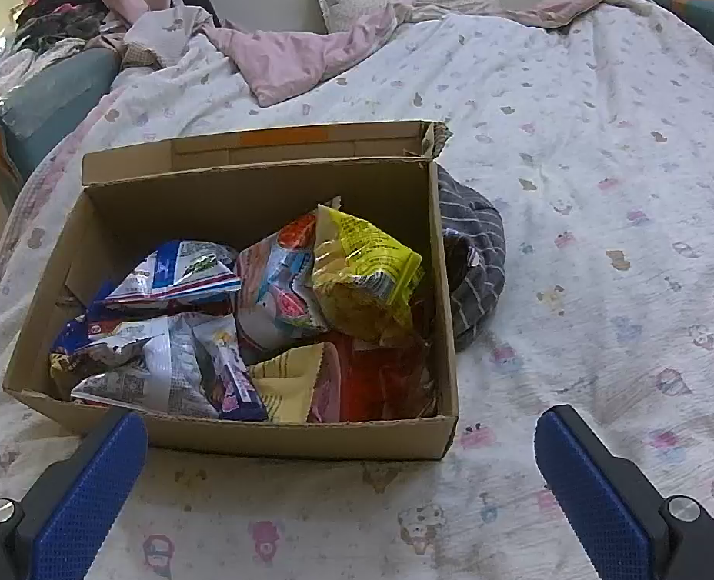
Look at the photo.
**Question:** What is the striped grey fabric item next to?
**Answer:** It is next to the right side of the cardboard box.

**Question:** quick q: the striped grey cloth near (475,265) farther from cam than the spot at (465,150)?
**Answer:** No

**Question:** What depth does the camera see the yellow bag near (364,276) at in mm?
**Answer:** 251

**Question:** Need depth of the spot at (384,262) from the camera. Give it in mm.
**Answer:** 263

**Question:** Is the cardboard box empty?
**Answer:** No, it is not.

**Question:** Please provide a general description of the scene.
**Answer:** An open cardboard box holding several colourful plastic packets rests on a light sheet printed with small pastel figures. A striped grey fabric item lies beside the box, and pink fabric and a pile of cloth are visible in the background. Two gripper fingers with blue pads extend into the lower part of the view.

